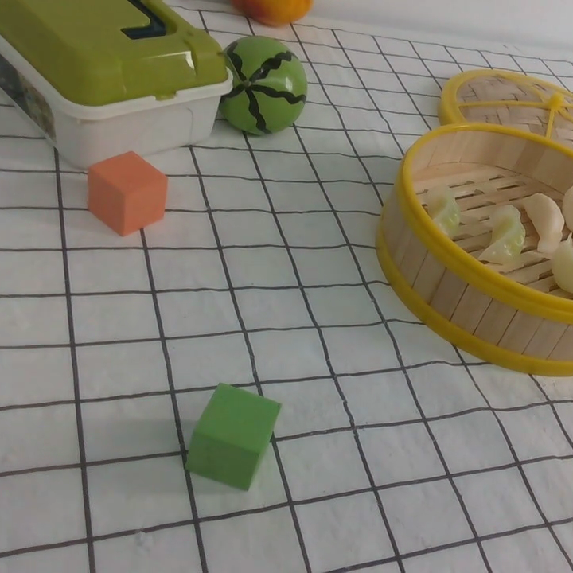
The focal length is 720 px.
Q1. Give me the depth of the pale green dumpling seen at (503, 251). (Unit: cm) Just the number.
A1. 56.7

Q2. will need to grip the green cube, how wide is it
(Unit: cm) Just the number.
A2. 3.6

Q3. What is the distance between the camera and the green cube (cm)? Just the number.
A3. 36.3

